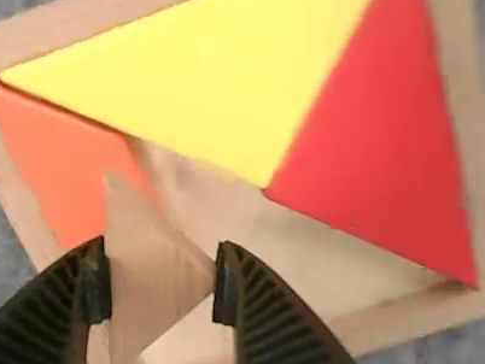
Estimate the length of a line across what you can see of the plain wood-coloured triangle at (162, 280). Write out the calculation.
True size ≈ 2.1 cm
Opposite edges: (112, 282), (212, 279)
Size in the image = √((212 − 112)² + (282 − 279)²) = 100 px
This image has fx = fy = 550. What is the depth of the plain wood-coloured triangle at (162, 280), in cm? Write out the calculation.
Distance from the camera = focal length × true size / size in the image = 550 × 2.1 / 100 = 11.6 cm
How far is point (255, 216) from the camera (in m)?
0.155
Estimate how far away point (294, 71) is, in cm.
12.8
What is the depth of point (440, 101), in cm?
13.4
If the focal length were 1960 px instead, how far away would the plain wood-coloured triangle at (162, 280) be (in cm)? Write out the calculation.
Distance from the camera = focal length × true size / size in the image = 1960 × 2.1 / 100 = 41.2 cm
